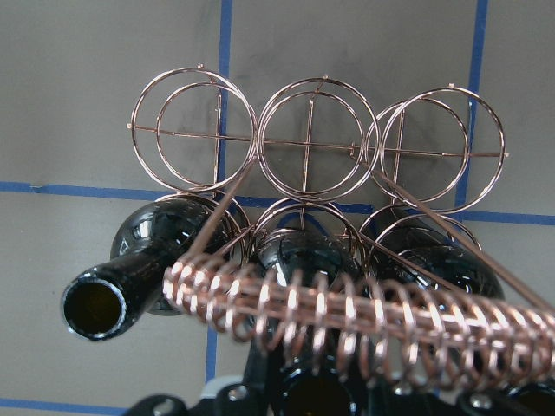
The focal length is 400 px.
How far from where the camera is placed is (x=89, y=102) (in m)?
0.388

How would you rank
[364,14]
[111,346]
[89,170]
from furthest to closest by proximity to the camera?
1. [111,346]
2. [89,170]
3. [364,14]

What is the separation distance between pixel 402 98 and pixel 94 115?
0.298 metres

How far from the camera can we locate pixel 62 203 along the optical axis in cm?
40.3

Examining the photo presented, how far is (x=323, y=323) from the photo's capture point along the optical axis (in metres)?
0.073

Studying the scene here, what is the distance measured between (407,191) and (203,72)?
22.4cm

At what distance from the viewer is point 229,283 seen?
7.7cm

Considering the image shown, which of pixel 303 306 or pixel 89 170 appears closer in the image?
pixel 303 306

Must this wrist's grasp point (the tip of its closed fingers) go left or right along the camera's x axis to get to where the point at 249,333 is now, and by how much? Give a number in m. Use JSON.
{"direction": "left", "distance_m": 0.017}

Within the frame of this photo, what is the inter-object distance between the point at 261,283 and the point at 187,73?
0.349 meters

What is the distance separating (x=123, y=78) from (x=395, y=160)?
0.274m

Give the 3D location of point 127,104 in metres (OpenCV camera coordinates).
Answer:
(-0.150, -0.098, 0.388)

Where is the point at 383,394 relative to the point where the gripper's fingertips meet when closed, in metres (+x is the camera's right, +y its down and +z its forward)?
(0.017, -0.008, -0.050)

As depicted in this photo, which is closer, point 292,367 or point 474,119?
point 292,367

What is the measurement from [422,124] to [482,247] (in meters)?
0.137

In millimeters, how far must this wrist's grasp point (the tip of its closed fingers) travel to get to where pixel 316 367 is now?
47

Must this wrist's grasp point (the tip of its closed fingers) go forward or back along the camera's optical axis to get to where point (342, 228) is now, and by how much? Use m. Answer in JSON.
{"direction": "forward", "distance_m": 0.237}

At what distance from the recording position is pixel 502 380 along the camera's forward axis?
80 millimetres

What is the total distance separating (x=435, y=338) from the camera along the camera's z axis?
0.077m

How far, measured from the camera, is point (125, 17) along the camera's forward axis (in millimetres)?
377

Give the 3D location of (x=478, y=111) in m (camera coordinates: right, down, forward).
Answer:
(0.186, -0.090, 0.380)

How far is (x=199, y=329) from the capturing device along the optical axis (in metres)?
0.418

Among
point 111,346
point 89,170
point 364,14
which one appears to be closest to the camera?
point 364,14

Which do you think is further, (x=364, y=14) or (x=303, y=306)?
(x=364, y=14)

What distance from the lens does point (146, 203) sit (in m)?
0.401

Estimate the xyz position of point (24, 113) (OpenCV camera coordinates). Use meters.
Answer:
(-0.253, -0.090, 0.391)

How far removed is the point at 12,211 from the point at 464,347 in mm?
451
